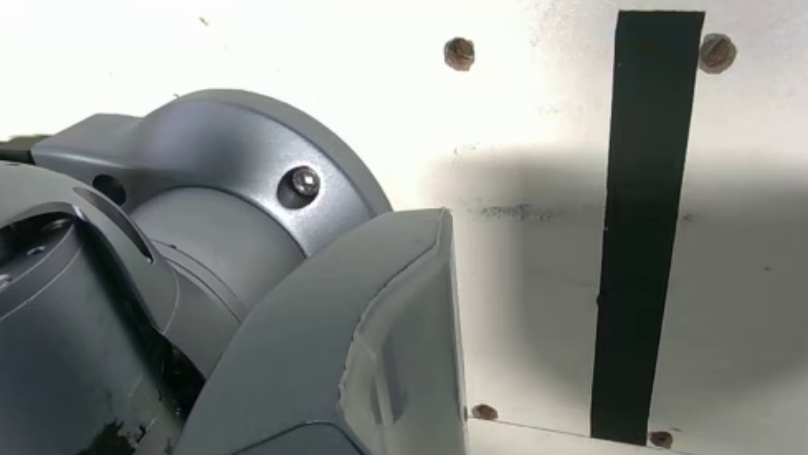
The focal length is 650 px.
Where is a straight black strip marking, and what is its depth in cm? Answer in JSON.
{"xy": [656, 43], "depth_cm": 15.8}
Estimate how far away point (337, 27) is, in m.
0.179
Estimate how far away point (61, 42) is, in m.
0.208
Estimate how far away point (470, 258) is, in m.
0.210
